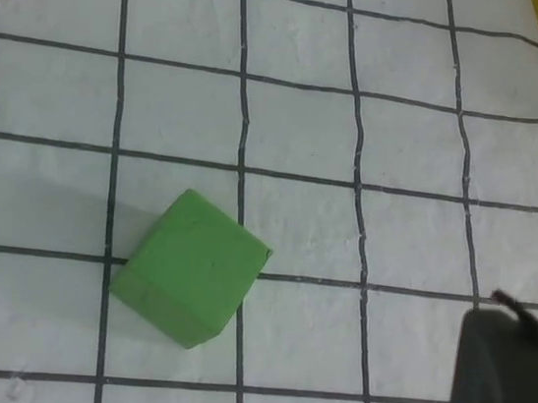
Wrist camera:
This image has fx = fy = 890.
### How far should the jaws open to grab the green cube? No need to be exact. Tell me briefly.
Width-wise, the green cube comes in at 4 centimetres.

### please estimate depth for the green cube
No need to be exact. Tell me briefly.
Seen from the camera, the green cube lies at a depth of 28 centimetres.

